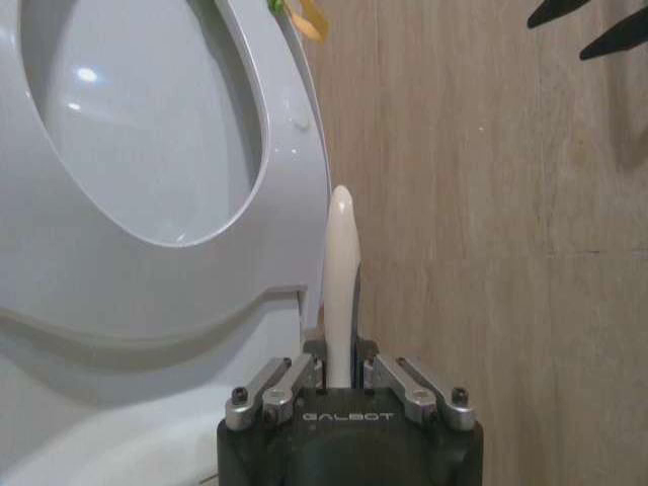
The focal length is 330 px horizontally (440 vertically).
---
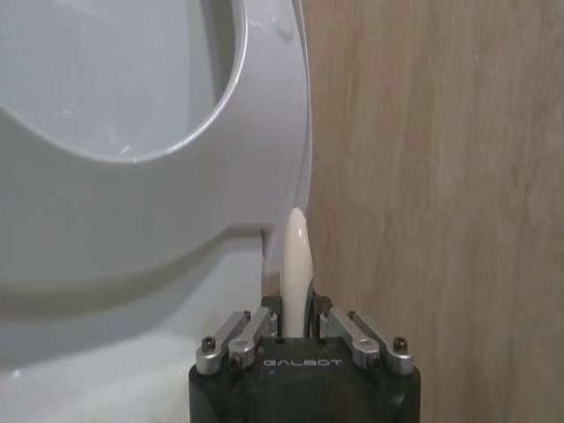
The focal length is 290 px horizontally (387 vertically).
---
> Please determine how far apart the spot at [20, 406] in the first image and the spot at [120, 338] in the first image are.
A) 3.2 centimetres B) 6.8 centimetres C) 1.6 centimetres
B) 6.8 centimetres
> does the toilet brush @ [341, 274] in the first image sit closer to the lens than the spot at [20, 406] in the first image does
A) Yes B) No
A) Yes
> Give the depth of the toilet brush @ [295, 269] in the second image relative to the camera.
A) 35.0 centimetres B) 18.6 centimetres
B) 18.6 centimetres
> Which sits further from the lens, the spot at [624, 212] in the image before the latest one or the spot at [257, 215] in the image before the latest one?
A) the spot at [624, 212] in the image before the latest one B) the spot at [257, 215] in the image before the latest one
A) the spot at [624, 212] in the image before the latest one
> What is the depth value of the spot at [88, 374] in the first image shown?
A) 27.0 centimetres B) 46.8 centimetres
A) 27.0 centimetres
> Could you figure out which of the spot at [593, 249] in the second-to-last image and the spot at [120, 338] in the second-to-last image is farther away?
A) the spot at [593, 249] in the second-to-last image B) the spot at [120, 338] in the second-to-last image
A) the spot at [593, 249] in the second-to-last image
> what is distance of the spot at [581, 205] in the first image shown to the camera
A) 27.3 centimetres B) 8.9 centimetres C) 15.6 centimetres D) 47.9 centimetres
D) 47.9 centimetres
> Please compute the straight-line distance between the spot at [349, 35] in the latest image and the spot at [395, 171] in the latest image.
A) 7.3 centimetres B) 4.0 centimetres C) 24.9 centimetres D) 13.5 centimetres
C) 24.9 centimetres
